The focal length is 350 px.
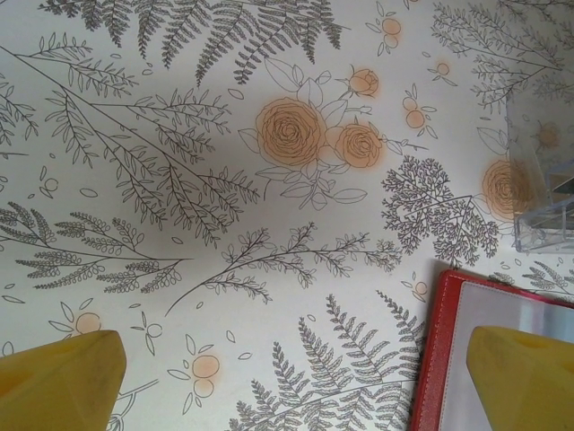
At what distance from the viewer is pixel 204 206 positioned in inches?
7.06

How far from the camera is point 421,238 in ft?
0.676

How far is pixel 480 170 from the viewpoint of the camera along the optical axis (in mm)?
222

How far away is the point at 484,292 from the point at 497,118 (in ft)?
0.380

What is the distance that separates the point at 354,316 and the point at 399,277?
0.035 metres

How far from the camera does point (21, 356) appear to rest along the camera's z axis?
0.076 m

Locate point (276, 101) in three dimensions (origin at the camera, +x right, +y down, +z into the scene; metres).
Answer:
(-0.007, -0.064, 0.195)

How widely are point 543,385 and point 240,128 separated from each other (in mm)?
164

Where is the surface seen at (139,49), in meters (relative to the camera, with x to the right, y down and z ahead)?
(-0.079, -0.087, 0.181)

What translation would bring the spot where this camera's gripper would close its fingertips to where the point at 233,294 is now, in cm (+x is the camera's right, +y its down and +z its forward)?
(-3.0, 0.5, 8.4)

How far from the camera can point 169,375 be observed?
0.166m

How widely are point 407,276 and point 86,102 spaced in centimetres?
19.4

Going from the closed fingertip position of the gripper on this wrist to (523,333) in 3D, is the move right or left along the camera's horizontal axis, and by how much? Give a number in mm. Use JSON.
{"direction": "right", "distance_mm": 55}

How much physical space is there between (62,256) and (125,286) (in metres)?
0.032

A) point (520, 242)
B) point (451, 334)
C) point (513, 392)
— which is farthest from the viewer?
point (520, 242)

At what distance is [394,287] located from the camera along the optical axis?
0.198 m

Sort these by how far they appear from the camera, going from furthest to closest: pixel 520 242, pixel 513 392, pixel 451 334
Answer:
pixel 520 242
pixel 451 334
pixel 513 392

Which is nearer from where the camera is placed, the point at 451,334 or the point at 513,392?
the point at 513,392

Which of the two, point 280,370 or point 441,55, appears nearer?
point 280,370

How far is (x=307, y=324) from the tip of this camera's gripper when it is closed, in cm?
9.4

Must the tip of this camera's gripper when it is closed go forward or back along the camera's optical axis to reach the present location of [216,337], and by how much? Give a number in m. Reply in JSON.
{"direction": "forward", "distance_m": 0.079}

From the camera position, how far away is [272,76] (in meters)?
0.196

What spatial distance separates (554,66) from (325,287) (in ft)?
0.759

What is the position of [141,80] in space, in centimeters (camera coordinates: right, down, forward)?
(-7.7, -7.0, 17.9)

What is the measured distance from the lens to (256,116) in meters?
0.191

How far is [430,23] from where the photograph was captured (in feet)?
0.743

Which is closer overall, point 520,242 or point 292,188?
point 292,188
